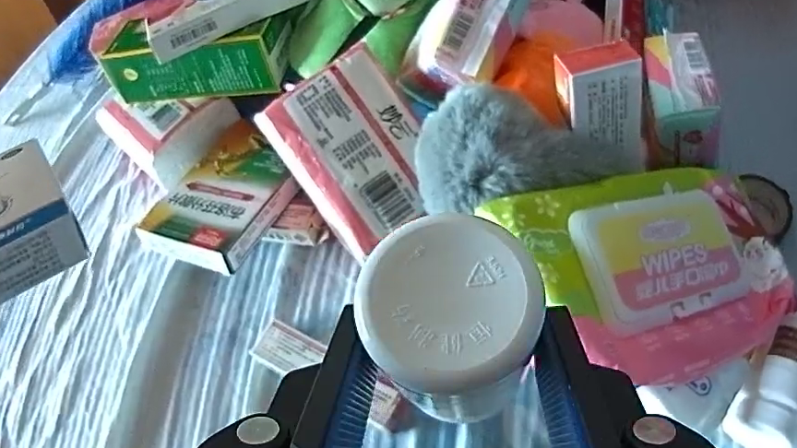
1. Not the length, the width: how wide is the white pill bottle near [449, 294] (mm)? A rough figure will do.
33
